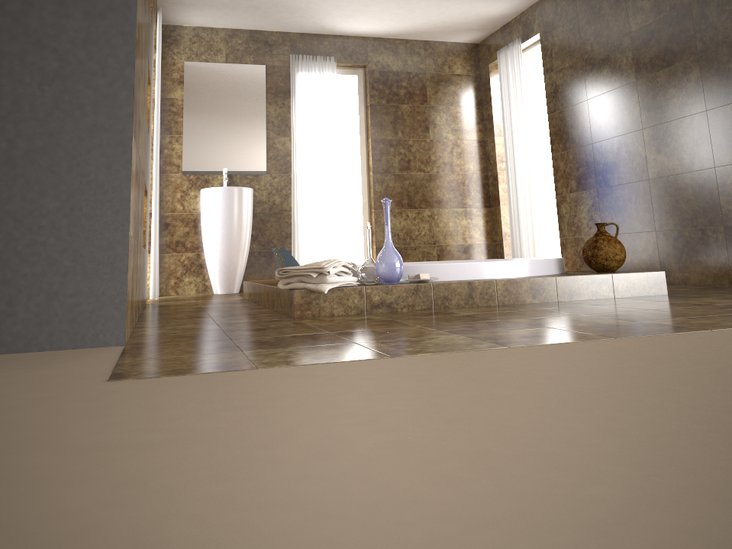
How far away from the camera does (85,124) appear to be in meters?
2.20

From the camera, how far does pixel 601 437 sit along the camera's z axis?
3.15 ft

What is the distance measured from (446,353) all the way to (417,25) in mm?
5109

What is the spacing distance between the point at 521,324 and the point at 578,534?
5.93 feet

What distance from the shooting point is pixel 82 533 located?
0.70 meters

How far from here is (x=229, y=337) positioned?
7.84 feet

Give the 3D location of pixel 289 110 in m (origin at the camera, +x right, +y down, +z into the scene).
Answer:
(-0.74, -1.57, 6.24)

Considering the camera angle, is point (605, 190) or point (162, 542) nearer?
point (162, 542)

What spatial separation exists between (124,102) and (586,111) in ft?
13.1

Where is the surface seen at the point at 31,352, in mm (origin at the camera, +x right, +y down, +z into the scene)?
(-1050, 236, 2179)

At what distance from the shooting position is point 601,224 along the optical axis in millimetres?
3714

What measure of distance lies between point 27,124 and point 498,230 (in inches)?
205

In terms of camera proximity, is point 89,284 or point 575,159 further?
point 575,159

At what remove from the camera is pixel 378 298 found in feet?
10.3

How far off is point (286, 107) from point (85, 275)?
170 inches

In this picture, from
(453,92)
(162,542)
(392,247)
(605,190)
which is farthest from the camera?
(453,92)

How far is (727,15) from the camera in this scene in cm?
374

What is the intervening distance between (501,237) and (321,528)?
6188 mm

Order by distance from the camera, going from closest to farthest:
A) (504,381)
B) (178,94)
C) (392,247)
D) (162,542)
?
(162,542) < (504,381) < (392,247) < (178,94)

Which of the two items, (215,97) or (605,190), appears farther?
(215,97)

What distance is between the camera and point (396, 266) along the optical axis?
319 cm

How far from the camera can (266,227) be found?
6197 mm

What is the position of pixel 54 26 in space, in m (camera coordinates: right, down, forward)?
(-1.08, -0.84, 2.16)
